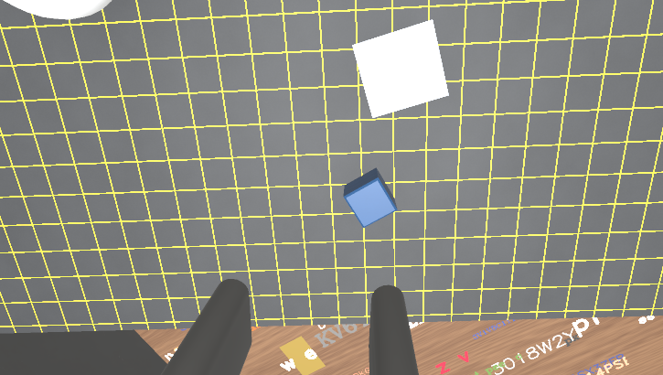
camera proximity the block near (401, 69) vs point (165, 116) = block near (401, 69)
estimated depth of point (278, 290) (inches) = 11.2
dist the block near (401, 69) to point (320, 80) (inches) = 2.5
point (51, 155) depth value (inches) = 10.3
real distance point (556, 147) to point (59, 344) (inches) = 58.0
